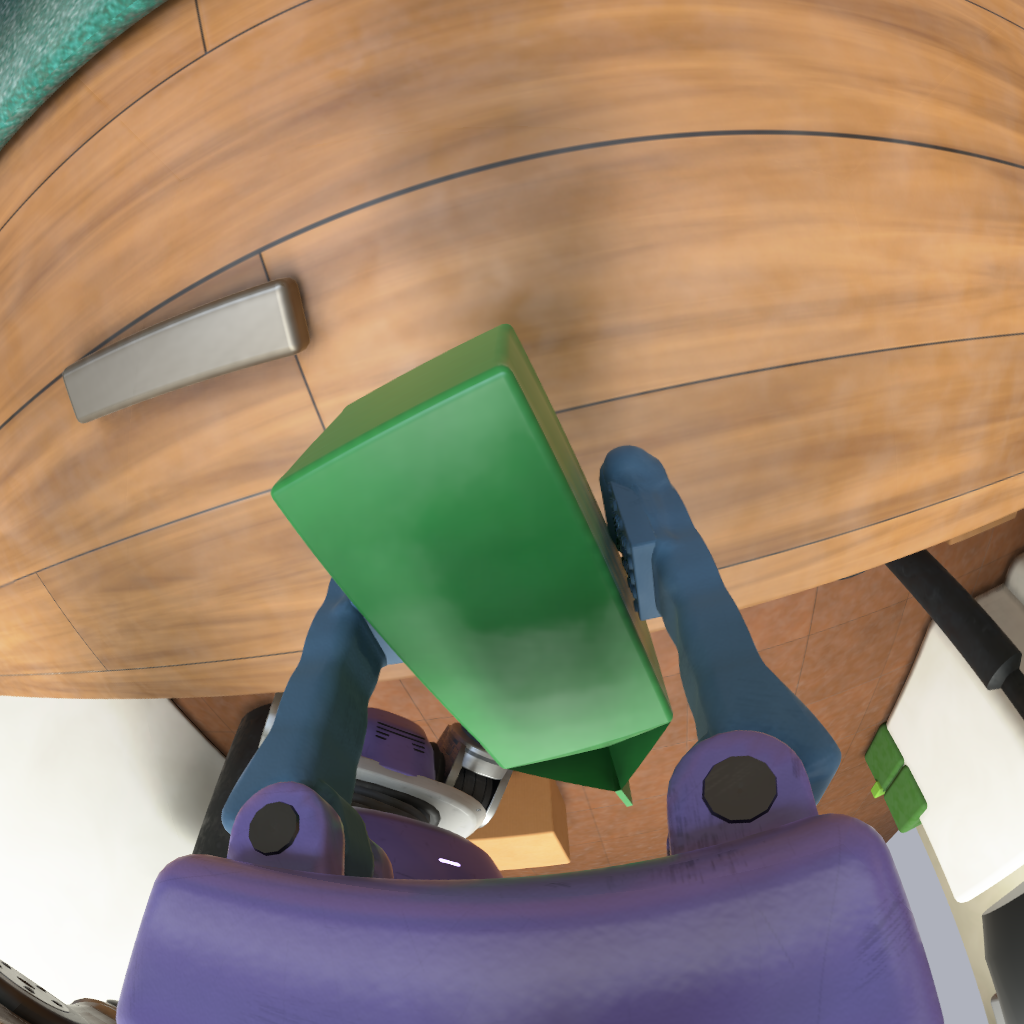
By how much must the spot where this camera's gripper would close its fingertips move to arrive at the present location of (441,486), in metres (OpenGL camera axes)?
(-0.010, 0.007, 0.057)

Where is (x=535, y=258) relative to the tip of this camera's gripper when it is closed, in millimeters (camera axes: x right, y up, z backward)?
(12, 124, -77)

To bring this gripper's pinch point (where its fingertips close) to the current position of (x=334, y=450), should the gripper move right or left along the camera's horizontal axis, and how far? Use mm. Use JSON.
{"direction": "left", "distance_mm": 29}

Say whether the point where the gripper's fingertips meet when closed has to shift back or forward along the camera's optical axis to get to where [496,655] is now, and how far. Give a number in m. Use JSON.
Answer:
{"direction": "back", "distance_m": 0.038}

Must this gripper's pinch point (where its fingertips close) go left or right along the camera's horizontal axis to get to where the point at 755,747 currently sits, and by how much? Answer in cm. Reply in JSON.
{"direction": "right", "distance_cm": 3.2}

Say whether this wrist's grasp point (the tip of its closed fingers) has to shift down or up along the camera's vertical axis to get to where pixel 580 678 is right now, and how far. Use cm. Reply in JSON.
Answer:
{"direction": "down", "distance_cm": 3.3}

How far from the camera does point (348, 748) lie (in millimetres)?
84

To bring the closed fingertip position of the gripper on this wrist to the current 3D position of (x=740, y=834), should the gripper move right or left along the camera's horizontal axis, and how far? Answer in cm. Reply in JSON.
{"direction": "right", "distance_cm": 2.7}

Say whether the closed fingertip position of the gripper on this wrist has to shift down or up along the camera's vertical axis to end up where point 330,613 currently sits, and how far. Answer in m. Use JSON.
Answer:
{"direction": "down", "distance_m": 0.020}

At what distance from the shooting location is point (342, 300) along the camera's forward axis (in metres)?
0.22

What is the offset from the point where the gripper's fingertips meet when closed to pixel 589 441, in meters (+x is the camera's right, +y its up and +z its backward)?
(0.043, 0.041, -0.125)

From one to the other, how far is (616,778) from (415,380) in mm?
132

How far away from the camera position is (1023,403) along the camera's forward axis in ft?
0.78

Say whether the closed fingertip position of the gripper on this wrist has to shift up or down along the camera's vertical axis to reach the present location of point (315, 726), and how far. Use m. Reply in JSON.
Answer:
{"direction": "down", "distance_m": 0.035}

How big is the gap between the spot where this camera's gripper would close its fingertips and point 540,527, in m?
0.05

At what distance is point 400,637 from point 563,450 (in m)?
0.05

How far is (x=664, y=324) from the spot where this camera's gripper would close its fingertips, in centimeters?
15.6

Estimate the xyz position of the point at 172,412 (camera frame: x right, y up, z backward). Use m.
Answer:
(-0.206, 0.060, -0.245)

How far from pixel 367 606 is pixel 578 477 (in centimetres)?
5.2

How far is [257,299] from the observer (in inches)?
7.83
